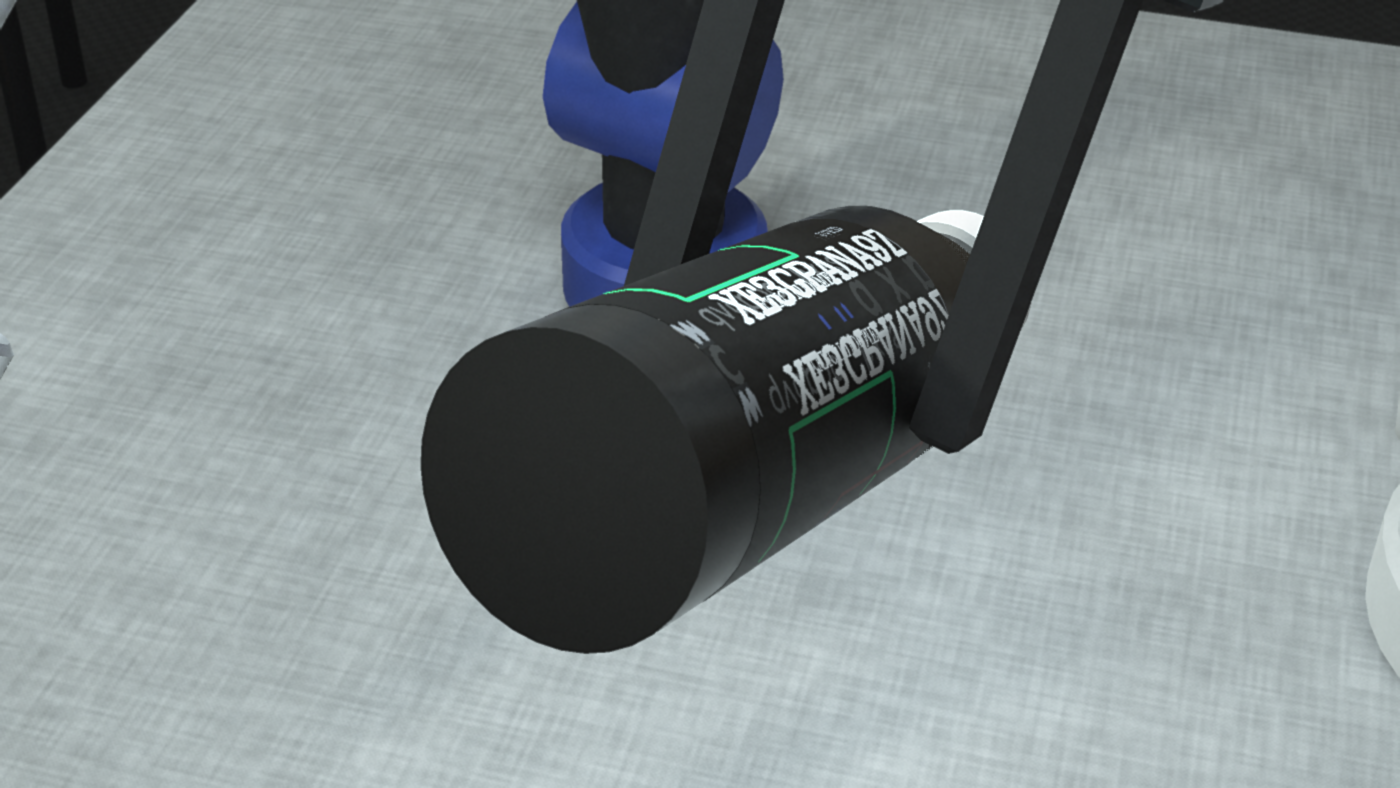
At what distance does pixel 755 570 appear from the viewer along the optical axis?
2.326 ft

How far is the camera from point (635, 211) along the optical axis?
2.577 feet

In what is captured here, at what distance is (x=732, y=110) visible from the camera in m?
0.34

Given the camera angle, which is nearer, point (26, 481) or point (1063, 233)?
point (26, 481)

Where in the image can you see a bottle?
[687,422]

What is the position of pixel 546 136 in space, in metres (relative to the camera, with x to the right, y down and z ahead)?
(-0.068, -0.115, 0.926)

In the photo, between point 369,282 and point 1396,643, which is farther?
point 369,282

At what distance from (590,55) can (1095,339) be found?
0.745 ft

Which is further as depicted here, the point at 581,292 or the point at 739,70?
the point at 581,292

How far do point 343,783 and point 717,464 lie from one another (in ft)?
1.28

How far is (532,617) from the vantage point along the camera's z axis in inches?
11.49

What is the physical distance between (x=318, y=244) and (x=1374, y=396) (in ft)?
1.39

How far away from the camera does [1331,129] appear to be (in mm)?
938

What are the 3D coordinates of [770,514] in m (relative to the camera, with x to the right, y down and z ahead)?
(0.010, 0.017, 0.292)

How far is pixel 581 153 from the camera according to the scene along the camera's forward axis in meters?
0.92

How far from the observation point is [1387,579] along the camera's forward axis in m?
0.67

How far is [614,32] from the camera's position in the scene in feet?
2.38
